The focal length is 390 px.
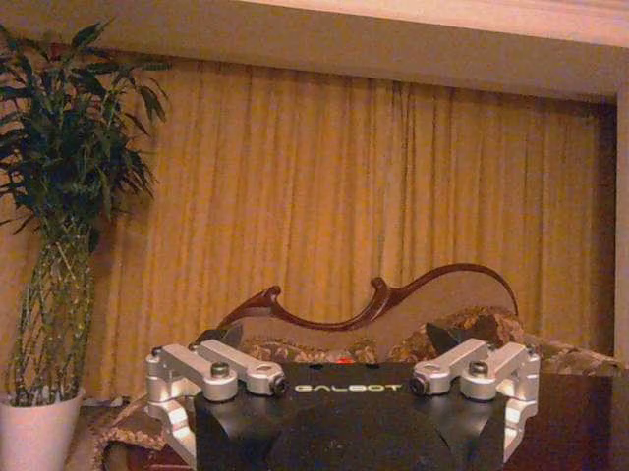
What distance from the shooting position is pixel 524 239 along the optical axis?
2.765 metres

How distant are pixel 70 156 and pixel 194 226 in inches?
35.29

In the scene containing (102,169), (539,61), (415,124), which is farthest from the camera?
(415,124)

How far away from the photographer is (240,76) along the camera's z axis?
2618 millimetres

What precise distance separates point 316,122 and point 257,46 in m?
0.608

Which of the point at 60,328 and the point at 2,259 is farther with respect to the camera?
the point at 2,259

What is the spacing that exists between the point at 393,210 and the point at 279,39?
128.7 cm

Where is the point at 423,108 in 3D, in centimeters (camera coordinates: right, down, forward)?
(76.5, -94.3, 274.9)

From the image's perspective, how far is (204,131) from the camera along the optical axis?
2573 mm

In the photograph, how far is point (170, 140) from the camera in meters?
2.548

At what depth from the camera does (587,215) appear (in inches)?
111.02

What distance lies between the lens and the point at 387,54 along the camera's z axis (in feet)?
7.506

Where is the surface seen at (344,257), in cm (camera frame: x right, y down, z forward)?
(19.4, 11.8, 263.1)

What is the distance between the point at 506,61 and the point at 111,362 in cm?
303.6

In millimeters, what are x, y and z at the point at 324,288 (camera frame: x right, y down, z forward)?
(60, 331, 2623)

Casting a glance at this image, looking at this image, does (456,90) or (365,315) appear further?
(456,90)

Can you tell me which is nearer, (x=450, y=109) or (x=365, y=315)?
(x=365, y=315)

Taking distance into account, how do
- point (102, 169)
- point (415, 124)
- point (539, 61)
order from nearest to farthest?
1. point (102, 169)
2. point (539, 61)
3. point (415, 124)

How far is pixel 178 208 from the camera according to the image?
8.312ft

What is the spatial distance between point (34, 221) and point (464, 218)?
2819 millimetres

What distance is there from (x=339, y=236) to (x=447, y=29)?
1351 mm

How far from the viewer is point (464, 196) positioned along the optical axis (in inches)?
107.98

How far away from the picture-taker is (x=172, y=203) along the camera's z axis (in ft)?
8.301
